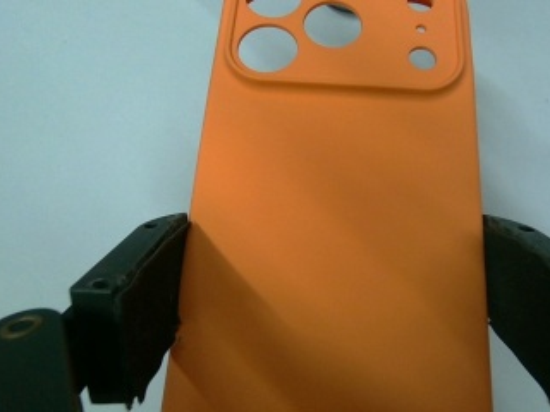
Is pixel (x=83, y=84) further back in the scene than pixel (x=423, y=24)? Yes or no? yes
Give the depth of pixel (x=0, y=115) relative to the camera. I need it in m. That's 0.183 m.
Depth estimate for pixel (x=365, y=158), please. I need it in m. It's about 0.084 m away.
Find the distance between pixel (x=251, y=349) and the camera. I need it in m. 0.077 m from the camera.
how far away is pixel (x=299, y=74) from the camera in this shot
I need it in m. Somewhere near 0.089 m.
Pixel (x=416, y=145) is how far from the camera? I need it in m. Around 0.084 m.
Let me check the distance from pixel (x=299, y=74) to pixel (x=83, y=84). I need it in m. Around 0.137 m, point to point.
